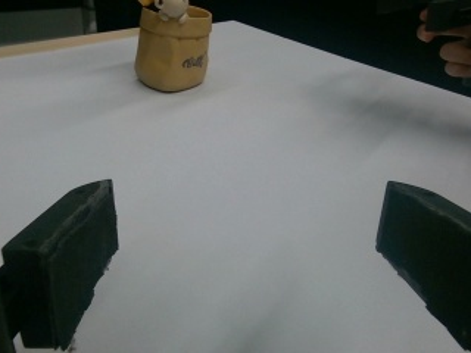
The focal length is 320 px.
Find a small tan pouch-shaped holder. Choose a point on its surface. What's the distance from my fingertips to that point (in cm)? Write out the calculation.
Where the fingertips would meet: pixel (246, 197), depth ≈ 11.4 cm
Small tan pouch-shaped holder: pixel (172, 50), depth ≈ 32.7 cm
Forward = object depth - fingertip depth = 32.7 - 11.4 = 21.3 cm
Right of the fingertips ≈ -5.7 cm
Down from the fingertips ≈ -13.6 cm
Straight-line distance = sqrt(forward^2 + right^2 + down^2) = sqrt(21.3^2 + (-5.7)^2 + (-13.6)^2) = 25.9 cm
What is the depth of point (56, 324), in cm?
6.3
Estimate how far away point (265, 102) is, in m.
0.37
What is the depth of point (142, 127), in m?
0.29
